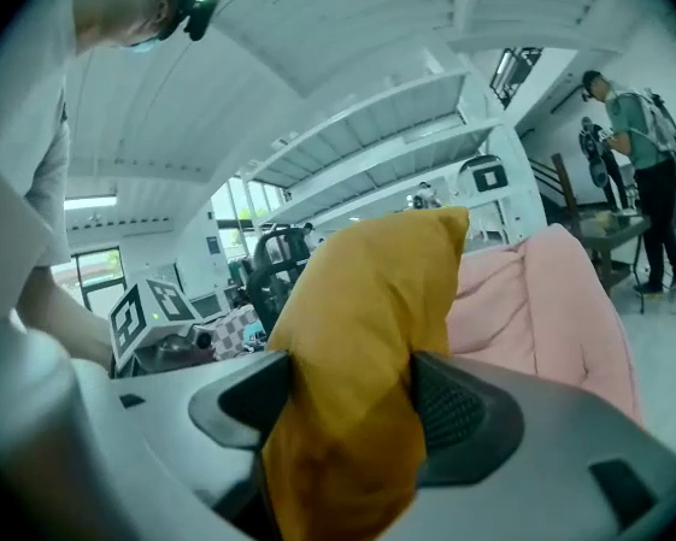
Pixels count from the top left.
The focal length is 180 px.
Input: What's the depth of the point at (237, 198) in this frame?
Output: 4.95 meters
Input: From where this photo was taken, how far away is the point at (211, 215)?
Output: 4.14 meters
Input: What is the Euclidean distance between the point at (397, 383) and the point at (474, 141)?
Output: 1.54 meters
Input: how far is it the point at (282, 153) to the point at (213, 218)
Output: 4.12 meters
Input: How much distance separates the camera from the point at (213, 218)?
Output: 4.20 meters
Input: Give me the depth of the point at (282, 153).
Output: 1.24 meters
